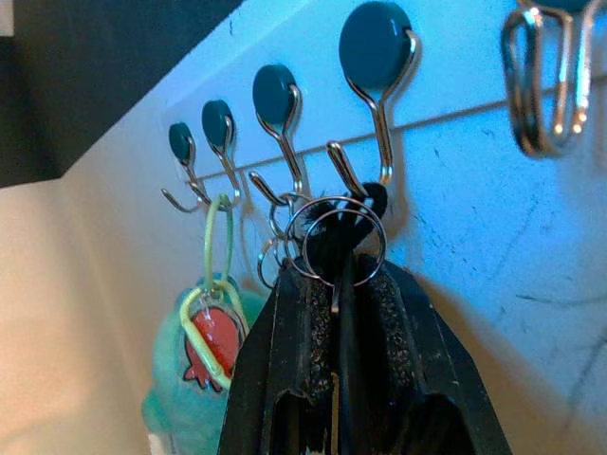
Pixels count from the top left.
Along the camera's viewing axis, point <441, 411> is 2.5 inches out.
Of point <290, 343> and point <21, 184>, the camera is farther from point <21, 184>.
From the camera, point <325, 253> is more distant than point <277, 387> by 1.0 inches.
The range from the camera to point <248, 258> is 6.4 inches.
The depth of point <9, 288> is 20.9 inches.
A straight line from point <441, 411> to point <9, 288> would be 25.2 inches long.
